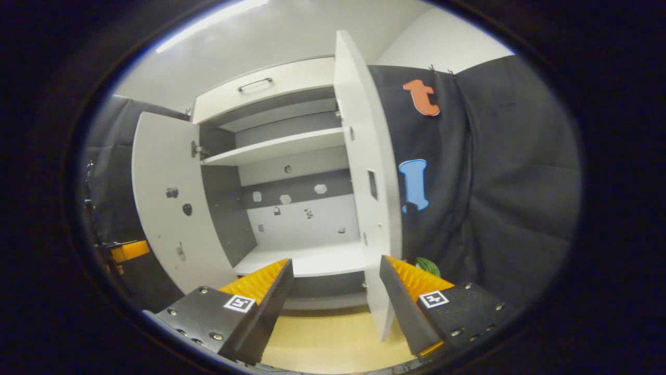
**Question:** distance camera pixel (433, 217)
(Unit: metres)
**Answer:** Close to 0.849 metres.

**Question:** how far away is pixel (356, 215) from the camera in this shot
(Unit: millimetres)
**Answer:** Close to 748 millimetres.

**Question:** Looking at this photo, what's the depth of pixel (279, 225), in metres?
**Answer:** Estimated at 0.748 metres.

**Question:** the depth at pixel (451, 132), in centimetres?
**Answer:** Somewhere near 69.5 centimetres.

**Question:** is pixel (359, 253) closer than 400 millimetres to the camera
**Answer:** No

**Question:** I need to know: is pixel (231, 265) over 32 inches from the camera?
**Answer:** No

